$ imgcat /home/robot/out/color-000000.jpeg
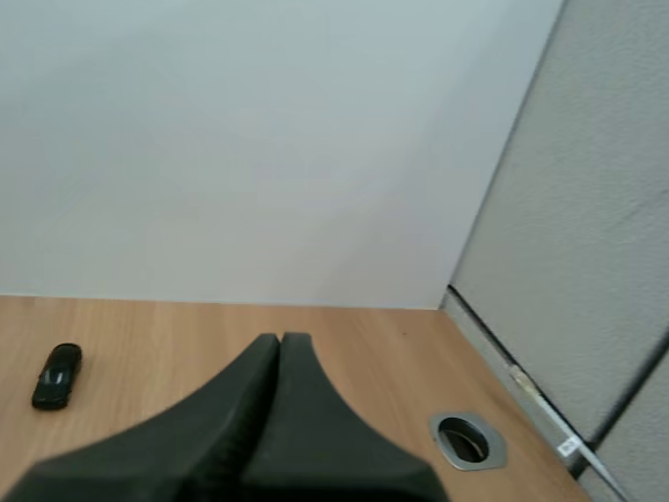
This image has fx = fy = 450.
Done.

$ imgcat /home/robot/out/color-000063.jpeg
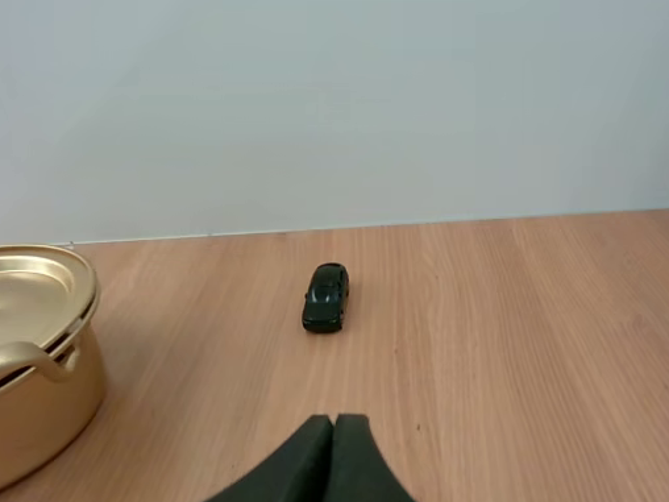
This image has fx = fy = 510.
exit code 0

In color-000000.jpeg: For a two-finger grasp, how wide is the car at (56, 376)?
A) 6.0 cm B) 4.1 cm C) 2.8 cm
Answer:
C
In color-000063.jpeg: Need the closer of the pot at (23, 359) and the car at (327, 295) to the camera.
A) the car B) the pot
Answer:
B
